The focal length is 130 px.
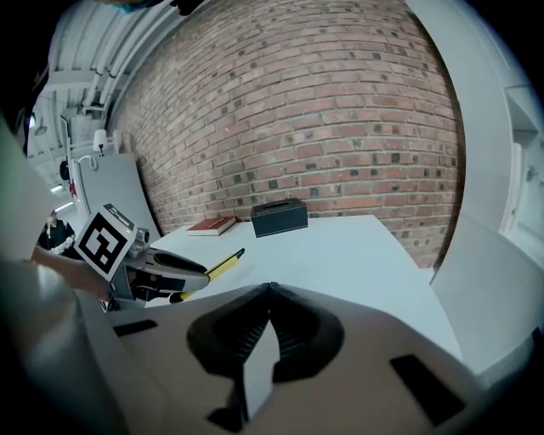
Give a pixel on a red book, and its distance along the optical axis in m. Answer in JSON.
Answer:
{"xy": [212, 225], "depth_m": 0.610}

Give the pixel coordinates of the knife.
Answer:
(216, 265)

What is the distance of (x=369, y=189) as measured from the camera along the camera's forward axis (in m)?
0.445

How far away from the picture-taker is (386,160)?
1.251 feet

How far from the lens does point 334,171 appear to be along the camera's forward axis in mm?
466

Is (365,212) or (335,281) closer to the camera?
(335,281)

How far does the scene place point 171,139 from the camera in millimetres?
617

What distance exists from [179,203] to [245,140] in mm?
640

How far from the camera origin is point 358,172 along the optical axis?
0.439m

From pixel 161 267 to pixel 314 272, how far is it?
10.94 inches

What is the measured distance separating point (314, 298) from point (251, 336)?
0.056 metres

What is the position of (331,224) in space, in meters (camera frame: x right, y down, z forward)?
(0.220, 0.026, 0.454)

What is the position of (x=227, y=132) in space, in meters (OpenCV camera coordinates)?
(-0.211, -0.401, 0.523)

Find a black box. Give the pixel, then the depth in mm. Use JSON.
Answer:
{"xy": [278, 216], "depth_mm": 444}

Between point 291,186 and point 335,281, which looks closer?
point 335,281

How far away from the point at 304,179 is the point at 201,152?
0.561 meters

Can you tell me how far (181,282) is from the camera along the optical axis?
0.142 m

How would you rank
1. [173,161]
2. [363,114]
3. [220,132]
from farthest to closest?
1. [173,161]
2. [220,132]
3. [363,114]

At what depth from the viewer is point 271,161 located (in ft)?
1.721

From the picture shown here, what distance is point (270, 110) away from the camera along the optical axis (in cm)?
44.0
